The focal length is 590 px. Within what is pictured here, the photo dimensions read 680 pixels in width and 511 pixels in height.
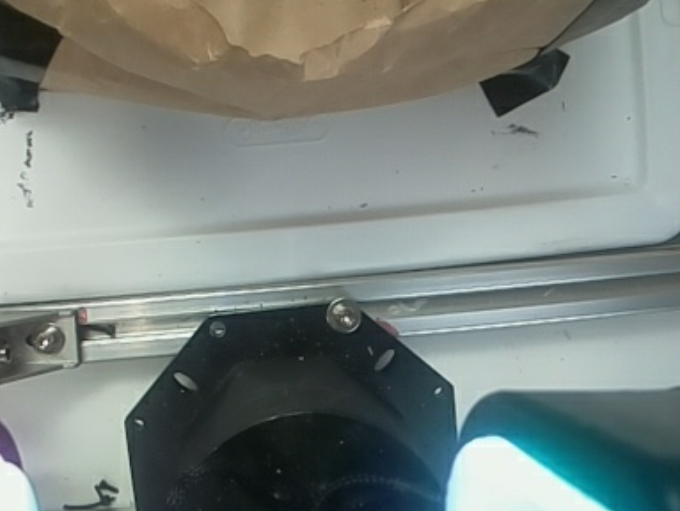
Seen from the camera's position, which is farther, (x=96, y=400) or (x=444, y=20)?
(x=96, y=400)

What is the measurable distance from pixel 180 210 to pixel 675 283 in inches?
10.20

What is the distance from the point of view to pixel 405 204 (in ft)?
1.00

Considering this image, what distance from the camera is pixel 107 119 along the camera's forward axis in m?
0.28

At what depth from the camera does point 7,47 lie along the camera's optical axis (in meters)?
0.20

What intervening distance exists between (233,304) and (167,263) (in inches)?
1.56

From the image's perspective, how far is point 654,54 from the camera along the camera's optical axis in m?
0.33

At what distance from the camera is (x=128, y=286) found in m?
0.29

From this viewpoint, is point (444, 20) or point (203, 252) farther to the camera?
point (203, 252)

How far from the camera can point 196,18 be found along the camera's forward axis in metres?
0.15

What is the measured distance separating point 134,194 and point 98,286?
0.05 metres

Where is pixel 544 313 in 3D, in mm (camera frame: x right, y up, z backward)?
(103, -29, -320)

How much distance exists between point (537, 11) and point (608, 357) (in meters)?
0.21

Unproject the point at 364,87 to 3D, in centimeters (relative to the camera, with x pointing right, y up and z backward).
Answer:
(0.8, 5.1, -18.1)

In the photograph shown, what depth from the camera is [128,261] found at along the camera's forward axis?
0.29 metres

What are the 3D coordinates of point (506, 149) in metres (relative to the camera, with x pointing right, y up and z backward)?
(0.084, 0.053, -0.312)

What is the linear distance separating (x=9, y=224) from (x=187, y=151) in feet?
0.33

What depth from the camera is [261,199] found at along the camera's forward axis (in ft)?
0.96

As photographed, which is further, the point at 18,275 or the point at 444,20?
the point at 18,275

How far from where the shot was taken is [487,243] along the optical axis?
1.019 ft
